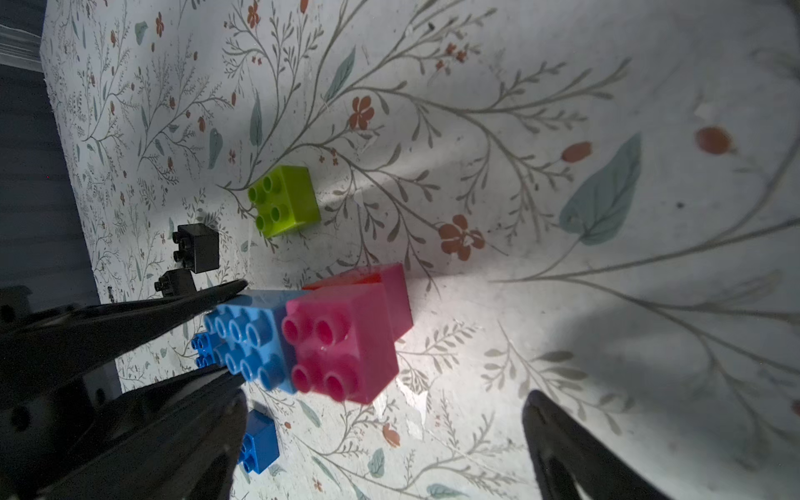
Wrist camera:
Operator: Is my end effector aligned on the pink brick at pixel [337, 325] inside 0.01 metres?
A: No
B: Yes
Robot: A
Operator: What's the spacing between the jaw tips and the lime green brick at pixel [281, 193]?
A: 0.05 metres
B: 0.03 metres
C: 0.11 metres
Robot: C
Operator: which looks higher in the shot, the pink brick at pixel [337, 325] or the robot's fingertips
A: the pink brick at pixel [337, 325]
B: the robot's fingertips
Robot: A
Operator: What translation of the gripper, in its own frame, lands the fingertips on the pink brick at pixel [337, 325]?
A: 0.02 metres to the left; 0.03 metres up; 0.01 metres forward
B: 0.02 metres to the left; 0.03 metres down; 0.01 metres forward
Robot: A
